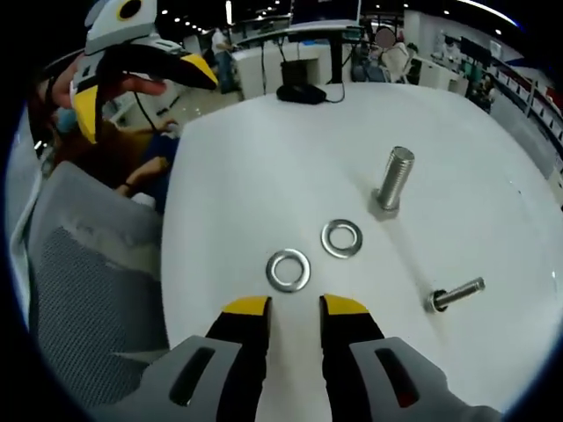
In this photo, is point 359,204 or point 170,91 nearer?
point 359,204

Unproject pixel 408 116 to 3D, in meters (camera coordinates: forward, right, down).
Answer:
(0.278, 0.241, -0.197)

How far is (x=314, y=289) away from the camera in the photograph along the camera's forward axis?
5.29 inches

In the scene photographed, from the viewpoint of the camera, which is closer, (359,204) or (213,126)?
(359,204)

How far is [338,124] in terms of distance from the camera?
0.873ft

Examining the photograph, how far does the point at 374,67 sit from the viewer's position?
142.9 cm

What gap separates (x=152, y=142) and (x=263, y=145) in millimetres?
638

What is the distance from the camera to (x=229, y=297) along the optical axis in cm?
13.7

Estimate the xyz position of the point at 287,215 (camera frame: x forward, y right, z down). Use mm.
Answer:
(177, -1, 1)

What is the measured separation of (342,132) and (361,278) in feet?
0.69

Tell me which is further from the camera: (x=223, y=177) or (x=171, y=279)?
(x=223, y=177)

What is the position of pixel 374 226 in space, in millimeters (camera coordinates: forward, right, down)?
(158, 79, 11)

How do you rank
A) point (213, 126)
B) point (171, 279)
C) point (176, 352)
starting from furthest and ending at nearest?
point (213, 126) → point (171, 279) → point (176, 352)

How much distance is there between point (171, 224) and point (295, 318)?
171 mm

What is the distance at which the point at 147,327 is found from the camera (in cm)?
12.6

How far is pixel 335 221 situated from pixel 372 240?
0.123 feet

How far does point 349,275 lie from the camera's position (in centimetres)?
13.7

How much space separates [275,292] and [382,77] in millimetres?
2345

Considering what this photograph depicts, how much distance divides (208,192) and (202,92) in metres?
4.68

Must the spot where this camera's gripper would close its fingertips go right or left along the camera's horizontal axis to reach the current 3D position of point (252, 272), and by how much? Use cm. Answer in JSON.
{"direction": "left", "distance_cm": 3.4}

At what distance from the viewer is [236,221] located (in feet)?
0.59

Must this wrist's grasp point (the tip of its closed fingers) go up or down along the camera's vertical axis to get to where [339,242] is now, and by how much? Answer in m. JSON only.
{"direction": "up", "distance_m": 0.038}

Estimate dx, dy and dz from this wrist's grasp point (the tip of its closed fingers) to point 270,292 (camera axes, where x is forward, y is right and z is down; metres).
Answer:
(0.012, -0.018, -0.001)

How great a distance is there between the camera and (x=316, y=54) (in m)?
1.33

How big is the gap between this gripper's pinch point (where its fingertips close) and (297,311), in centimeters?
1.1

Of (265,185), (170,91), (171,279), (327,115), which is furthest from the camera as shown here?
(170,91)

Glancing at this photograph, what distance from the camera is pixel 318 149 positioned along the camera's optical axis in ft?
0.75
